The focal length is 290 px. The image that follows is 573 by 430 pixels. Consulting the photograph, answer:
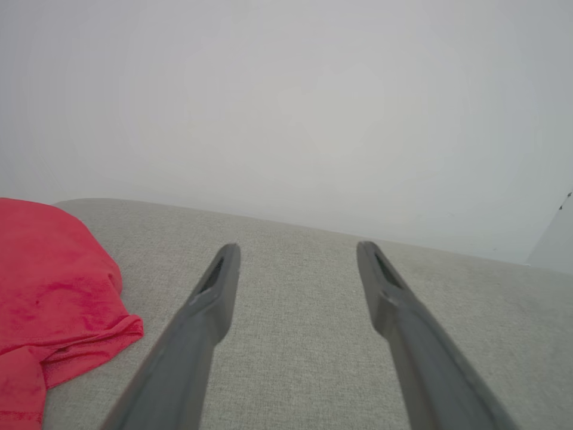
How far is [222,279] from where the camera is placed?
0.278 ft

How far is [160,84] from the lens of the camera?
0.534 meters

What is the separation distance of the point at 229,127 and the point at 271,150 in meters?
0.091

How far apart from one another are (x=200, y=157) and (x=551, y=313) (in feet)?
2.017

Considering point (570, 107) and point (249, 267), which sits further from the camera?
point (570, 107)

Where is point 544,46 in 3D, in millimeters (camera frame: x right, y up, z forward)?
(500, 327, 517)

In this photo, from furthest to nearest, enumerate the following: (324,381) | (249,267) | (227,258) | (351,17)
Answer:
1. (351,17)
2. (249,267)
3. (324,381)
4. (227,258)

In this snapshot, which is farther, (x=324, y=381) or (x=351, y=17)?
(x=351, y=17)

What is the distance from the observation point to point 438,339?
6.3 centimetres

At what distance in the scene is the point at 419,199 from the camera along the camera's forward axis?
63.8 cm

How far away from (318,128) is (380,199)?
20.9 centimetres

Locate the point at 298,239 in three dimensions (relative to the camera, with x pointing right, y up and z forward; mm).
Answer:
(17, -36, 434)

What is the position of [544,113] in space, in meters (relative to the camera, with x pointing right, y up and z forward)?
(0.540, 0.213, 0.570)

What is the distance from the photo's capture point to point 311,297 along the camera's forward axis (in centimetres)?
31.7

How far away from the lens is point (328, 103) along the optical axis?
0.551m

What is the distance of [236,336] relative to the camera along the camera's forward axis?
261 millimetres

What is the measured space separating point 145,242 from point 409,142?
0.509 metres

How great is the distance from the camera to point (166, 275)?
0.322 meters

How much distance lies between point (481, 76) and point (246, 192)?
1.704 feet

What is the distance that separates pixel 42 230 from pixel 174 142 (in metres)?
0.337

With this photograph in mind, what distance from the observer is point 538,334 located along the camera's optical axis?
0.316m

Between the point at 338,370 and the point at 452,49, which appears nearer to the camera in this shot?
the point at 338,370

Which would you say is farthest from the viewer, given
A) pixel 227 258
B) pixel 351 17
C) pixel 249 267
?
pixel 351 17
